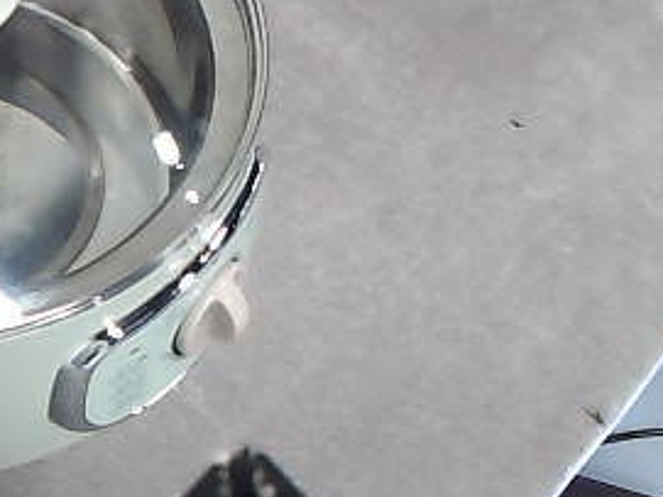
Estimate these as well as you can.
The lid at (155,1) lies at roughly 17.5 inches from the camera.
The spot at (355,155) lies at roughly 22.1 inches from the camera.
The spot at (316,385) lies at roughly 19.4 inches from the camera.
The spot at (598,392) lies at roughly 20.7 inches from the camera.
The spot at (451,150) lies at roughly 22.8 inches from the camera.
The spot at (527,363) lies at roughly 20.7 inches from the camera.
